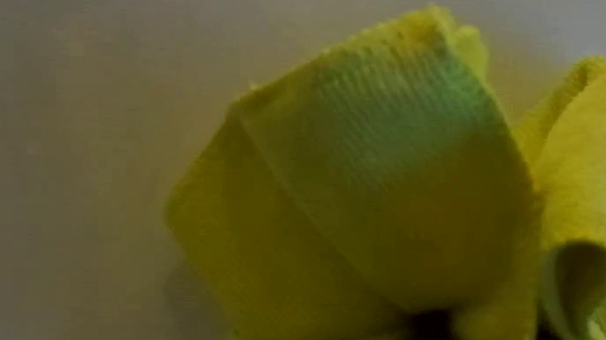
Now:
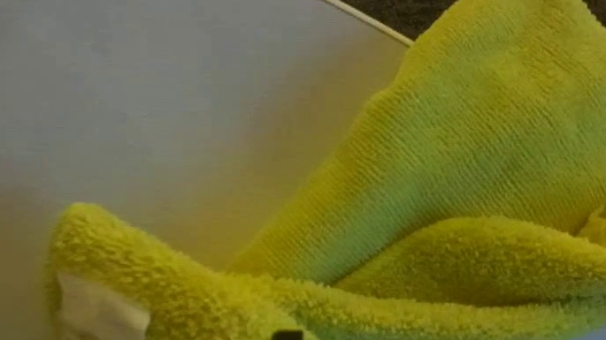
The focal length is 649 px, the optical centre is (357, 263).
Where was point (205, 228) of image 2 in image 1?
hidden
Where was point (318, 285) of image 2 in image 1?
hidden
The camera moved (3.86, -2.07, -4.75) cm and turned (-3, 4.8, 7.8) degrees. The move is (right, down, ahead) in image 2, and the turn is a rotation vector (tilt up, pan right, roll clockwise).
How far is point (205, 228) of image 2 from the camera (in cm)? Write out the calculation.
Same point in image 1: hidden, so can't triangulate
Depth by eye ≈ 23.7 cm
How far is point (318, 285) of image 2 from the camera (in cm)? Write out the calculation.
Same point in image 1: hidden, so can't triangulate
Depth by eye ≈ 22.5 cm
